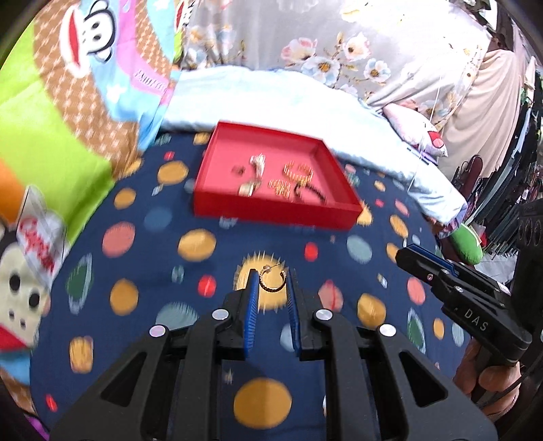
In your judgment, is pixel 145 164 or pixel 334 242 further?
pixel 145 164

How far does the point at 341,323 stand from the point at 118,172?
1.272 feet

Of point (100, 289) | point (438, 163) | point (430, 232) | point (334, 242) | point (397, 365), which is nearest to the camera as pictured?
point (397, 365)

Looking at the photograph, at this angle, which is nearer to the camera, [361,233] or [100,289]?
[100,289]

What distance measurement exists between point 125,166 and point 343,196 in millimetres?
401

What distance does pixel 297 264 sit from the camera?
0.26 meters

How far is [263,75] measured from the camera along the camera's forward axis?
2.993 ft

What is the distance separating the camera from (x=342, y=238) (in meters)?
0.31

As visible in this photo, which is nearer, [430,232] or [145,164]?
[145,164]

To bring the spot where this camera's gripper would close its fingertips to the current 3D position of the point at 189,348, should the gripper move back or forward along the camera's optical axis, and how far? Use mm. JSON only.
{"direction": "back", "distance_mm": 73}

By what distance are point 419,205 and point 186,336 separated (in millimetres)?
749

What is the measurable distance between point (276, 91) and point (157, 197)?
0.74 metres

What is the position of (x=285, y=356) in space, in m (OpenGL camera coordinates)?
(0.014, -0.137, -0.178)

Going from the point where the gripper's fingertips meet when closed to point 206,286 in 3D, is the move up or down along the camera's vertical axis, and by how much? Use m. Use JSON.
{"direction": "down", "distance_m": 0.037}

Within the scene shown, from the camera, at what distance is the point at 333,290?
24.5 centimetres

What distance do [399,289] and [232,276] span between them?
249 millimetres

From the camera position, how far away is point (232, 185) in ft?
1.09

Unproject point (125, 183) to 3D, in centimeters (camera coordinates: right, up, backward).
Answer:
(-24.2, 6.2, -28.2)

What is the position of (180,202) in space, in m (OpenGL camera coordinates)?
(-0.132, 0.027, -0.283)

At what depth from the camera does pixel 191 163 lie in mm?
353

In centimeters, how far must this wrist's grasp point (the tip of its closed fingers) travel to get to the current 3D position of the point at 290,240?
15.4

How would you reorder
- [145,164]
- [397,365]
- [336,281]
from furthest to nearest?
[145,164] > [336,281] > [397,365]

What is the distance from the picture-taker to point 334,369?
0.05 m

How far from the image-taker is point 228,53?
0.87m

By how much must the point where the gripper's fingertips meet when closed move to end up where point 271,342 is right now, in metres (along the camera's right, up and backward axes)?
(0.000, -0.089, -0.055)

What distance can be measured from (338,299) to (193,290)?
171 mm

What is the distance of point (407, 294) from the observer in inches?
10.39
